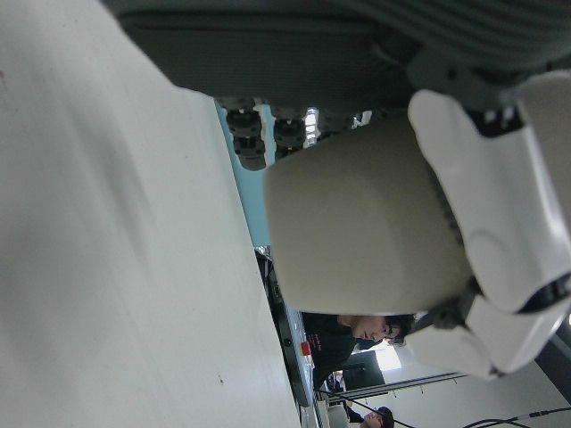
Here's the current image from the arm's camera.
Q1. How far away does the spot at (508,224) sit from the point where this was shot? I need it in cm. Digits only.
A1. 7.6

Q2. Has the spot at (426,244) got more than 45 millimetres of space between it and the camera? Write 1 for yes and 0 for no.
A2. 1

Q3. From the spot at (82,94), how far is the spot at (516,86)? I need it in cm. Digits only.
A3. 22.2

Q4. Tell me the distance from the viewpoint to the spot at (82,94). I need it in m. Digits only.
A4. 0.226

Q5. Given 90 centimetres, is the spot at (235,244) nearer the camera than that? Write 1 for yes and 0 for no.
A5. 1

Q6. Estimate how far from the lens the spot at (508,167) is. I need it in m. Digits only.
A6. 0.073

